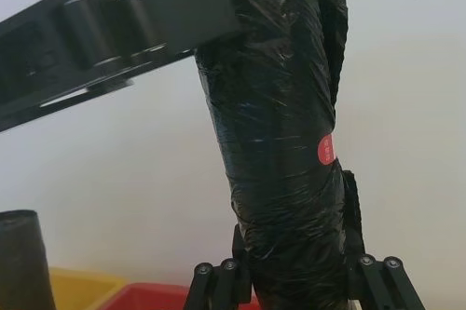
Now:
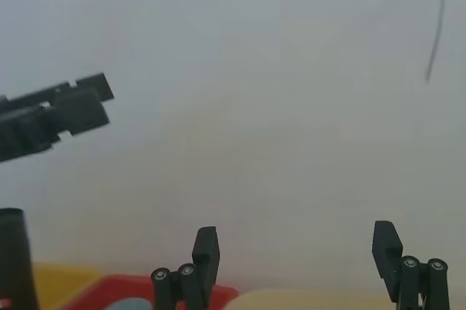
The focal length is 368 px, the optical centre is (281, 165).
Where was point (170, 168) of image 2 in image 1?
[199, 164]
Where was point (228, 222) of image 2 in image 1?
hidden
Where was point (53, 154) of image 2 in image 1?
[73, 150]
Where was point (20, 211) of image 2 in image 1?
[34, 213]
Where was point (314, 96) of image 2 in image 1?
[370, 72]
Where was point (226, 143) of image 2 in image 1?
hidden
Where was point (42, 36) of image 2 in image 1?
hidden
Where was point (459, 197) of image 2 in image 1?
out of view
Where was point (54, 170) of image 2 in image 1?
[75, 168]
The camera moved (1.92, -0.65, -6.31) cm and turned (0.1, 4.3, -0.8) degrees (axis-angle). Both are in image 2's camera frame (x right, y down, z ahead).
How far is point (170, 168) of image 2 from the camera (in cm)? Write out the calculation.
In image 1: (199, 164)
Lens distortion: small
Corrected for the turn = (199, 164) rotated by (-0.1, -4.3, 0.8) degrees = (169, 163)
Parallax in y = 163 - 168 = -5 px, too small to triangulate
Estimated depth ≈ 44.9 cm
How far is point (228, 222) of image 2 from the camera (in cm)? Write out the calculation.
In image 1: hidden, so can't triangulate
Estimated depth ≈ 44.5 cm
